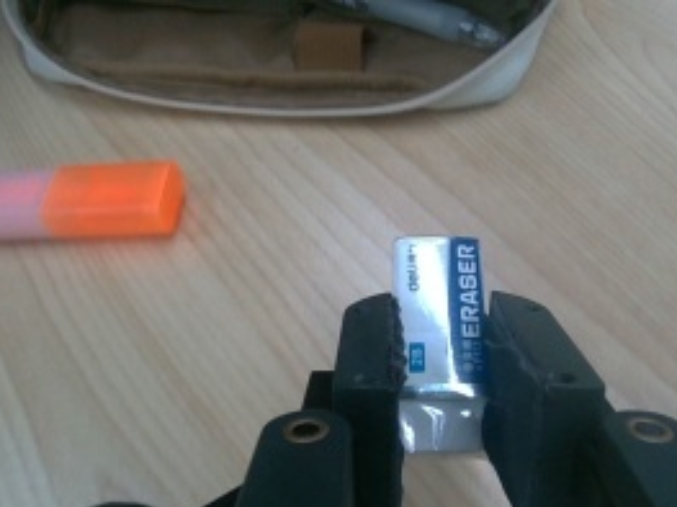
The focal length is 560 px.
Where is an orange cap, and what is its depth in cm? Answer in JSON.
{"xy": [119, 199], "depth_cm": 17.4}
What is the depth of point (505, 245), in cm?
17.1
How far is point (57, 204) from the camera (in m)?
0.175
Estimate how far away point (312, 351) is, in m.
0.160
